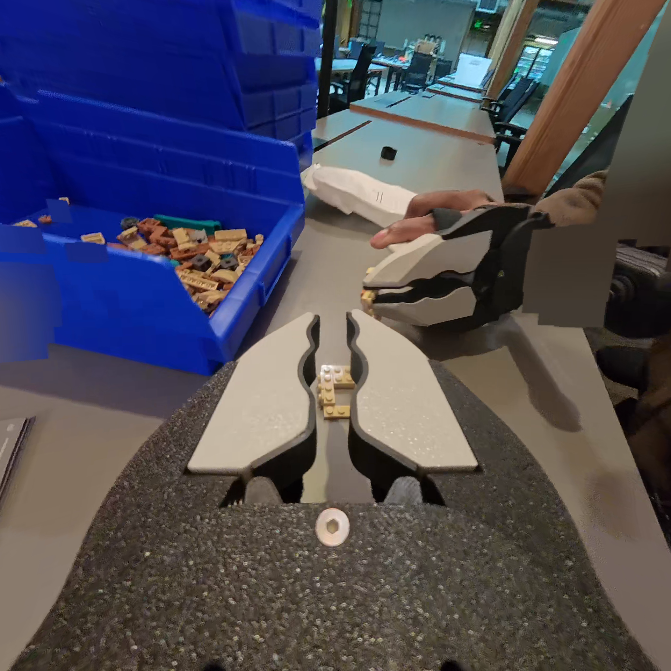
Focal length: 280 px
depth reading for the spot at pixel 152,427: 17.1 centimetres.
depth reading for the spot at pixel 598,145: 116.2 centimetres.
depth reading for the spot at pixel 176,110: 27.6 centimetres.
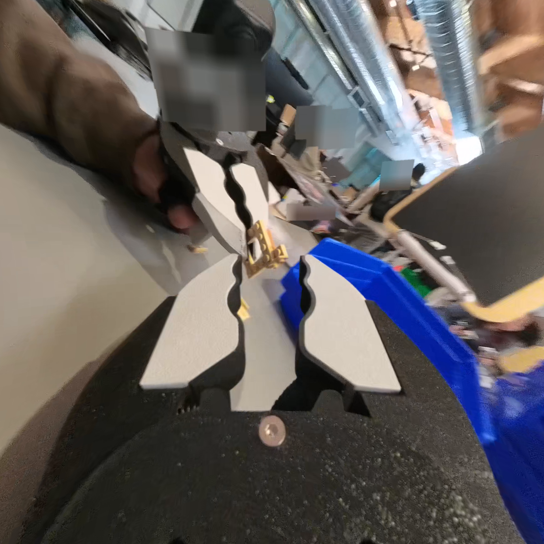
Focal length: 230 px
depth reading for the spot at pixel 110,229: 20.6 centimetres.
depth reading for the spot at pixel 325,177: 299.0 centimetres.
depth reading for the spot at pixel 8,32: 18.6 centimetres.
